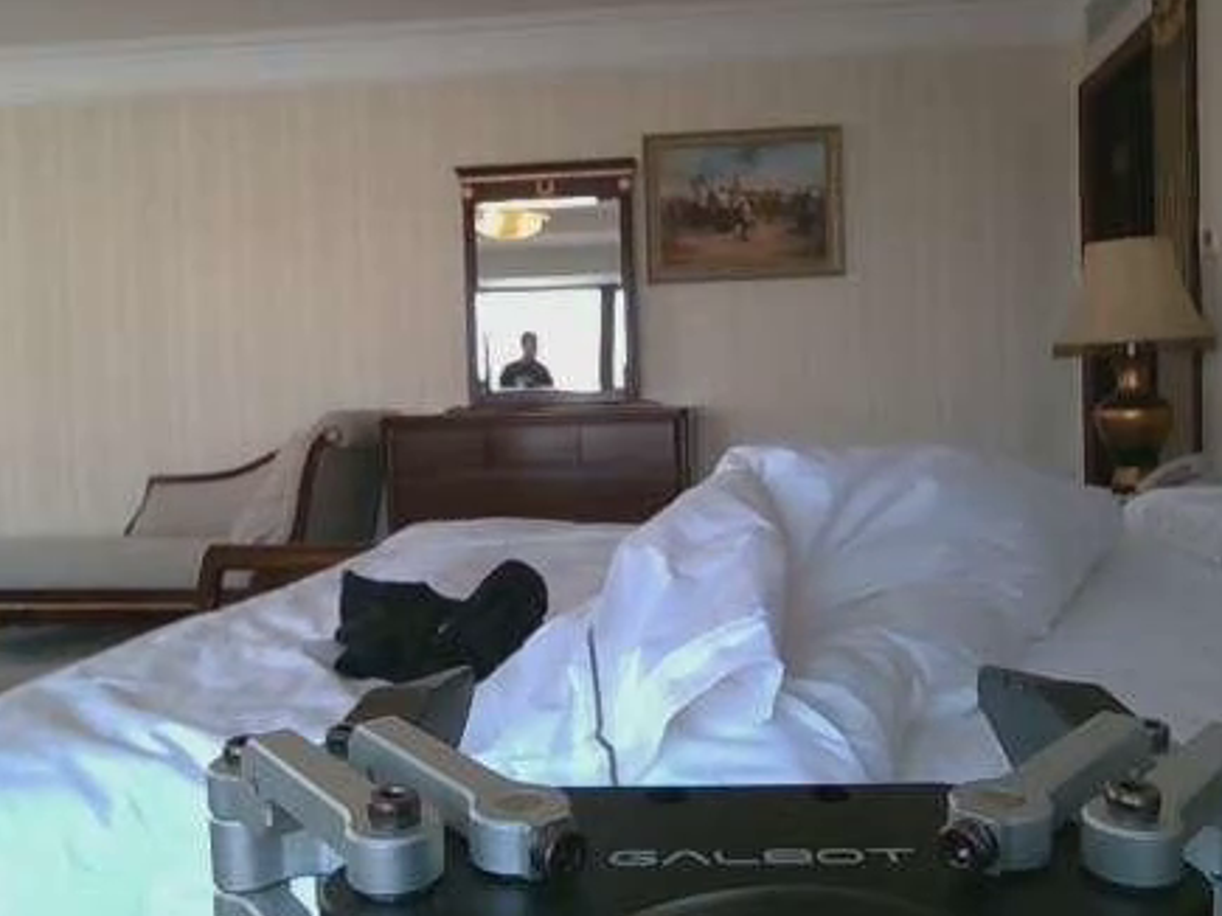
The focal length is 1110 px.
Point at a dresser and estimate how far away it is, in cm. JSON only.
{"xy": [596, 462], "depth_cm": 408.5}
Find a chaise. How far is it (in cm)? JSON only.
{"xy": [273, 518], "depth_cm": 403.4}
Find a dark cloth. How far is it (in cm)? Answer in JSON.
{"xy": [403, 630], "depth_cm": 120.0}
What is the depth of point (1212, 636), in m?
1.445
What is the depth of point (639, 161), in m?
4.508
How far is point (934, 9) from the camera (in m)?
4.392
